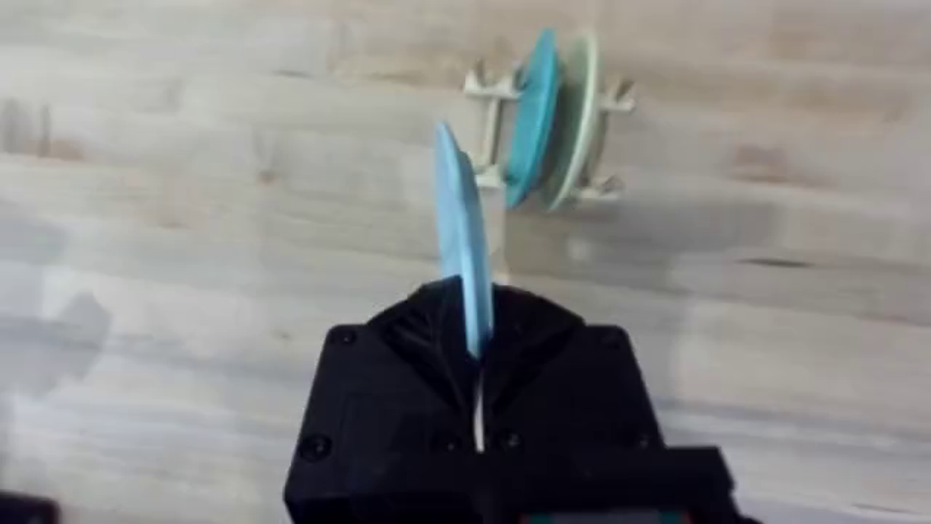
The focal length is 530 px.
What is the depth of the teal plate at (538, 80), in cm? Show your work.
Actual size ≈ 10.7 cm
Edge pixels: (520, 201), (548, 29)
Apparent size = √((548 - 520)² + (201 - 29)²) = 174 px
Distance = focal length · actual size / apparent size = 530 · 10.7 / 174 = 32.6 cm
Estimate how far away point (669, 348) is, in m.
0.409
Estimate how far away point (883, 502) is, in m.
0.398
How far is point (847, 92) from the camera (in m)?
0.393
